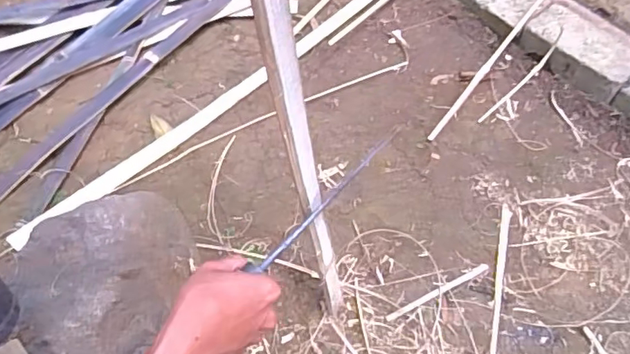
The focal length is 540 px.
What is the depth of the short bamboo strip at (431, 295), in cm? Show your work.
Endpoints: (386, 320), (487, 265)
Actual span ≈ 18.1 cm
Span in pixels = √((487 - 386)² + (320 - 265)²) = 115 px
Distance = focal length × actual span / span in pixels = 540 × 18.1 / 115 = 85.0 cm
